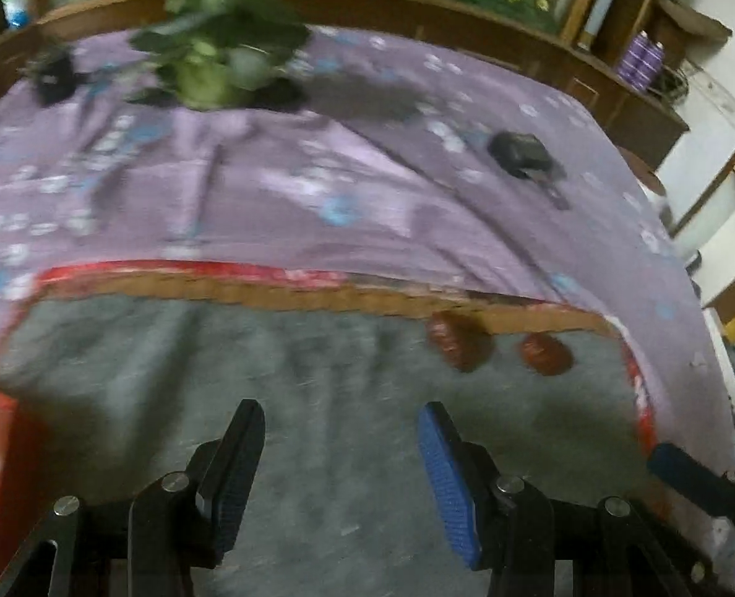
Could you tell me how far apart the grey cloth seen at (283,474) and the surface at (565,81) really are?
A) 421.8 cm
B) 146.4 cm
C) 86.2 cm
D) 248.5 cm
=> B) 146.4 cm
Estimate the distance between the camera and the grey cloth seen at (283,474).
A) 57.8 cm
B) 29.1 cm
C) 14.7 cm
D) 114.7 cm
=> C) 14.7 cm
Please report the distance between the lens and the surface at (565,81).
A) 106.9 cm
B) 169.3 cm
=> A) 106.9 cm
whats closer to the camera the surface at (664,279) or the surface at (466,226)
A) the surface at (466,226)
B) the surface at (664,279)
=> A) the surface at (466,226)
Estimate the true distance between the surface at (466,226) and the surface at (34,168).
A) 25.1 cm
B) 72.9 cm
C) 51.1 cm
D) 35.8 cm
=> D) 35.8 cm
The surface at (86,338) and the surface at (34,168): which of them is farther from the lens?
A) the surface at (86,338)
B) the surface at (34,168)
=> B) the surface at (34,168)
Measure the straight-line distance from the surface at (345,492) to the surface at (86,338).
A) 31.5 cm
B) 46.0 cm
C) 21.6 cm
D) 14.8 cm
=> D) 14.8 cm
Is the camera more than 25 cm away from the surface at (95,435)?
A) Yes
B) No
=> B) No
